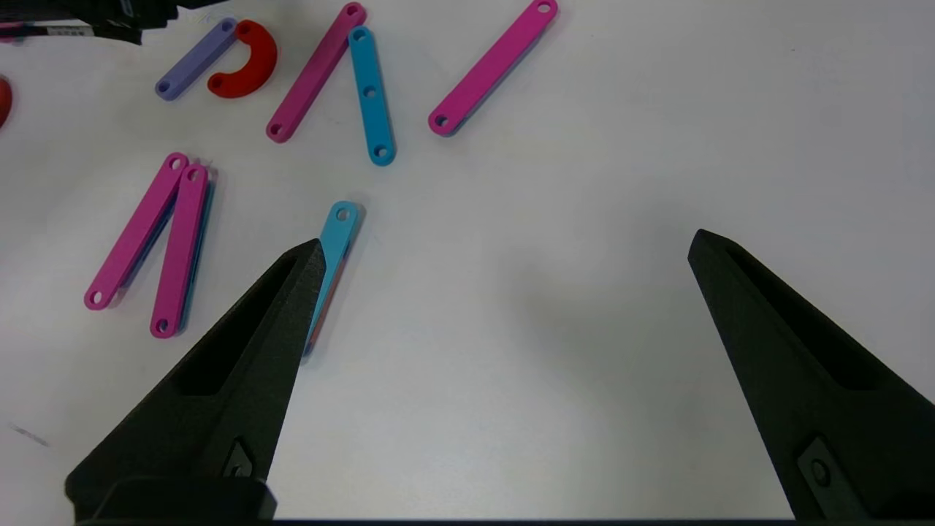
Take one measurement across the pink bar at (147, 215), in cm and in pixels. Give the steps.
Actual span ≈ 12.9 cm
Endpoints: (91, 309), (184, 155)
Span in the image = √((184 − 91)² + (309 − 155)²) = 180 px
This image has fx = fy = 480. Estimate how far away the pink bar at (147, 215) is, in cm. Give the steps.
Distance from the camera = focal length × actual span ÷ span in the image = 480 × 12.9 ÷ 180 = 34.4 cm
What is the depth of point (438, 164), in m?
0.34
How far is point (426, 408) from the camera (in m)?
0.30
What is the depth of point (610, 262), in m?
0.30
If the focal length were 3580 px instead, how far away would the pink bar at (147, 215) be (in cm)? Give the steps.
Distance from the camera = focal length × actual span ÷ span in the image = 3580 × 12.9 ÷ 180 = 256.6 cm
